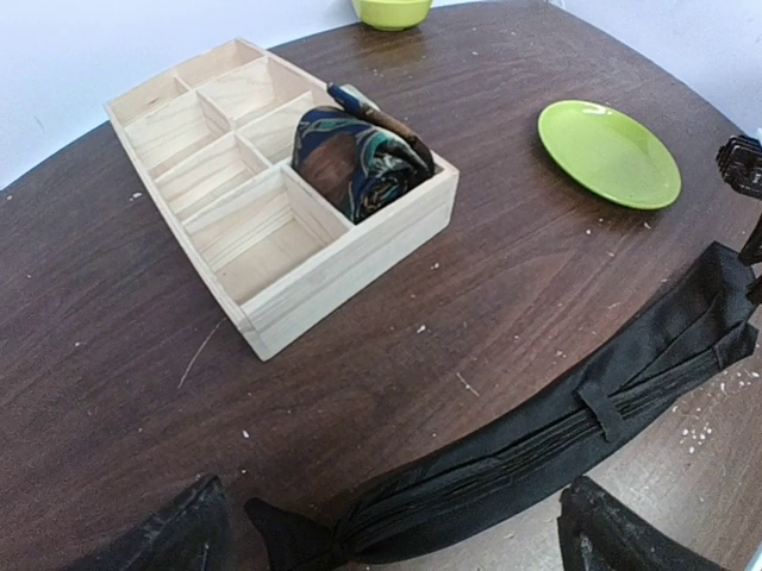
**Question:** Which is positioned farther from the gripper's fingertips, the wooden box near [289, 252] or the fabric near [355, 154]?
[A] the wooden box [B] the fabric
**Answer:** A

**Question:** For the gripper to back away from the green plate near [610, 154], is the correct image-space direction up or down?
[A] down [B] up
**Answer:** A

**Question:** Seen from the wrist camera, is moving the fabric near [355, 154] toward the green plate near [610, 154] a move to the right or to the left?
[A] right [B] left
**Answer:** A

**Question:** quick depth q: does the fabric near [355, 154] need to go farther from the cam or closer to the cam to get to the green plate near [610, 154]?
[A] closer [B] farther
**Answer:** B

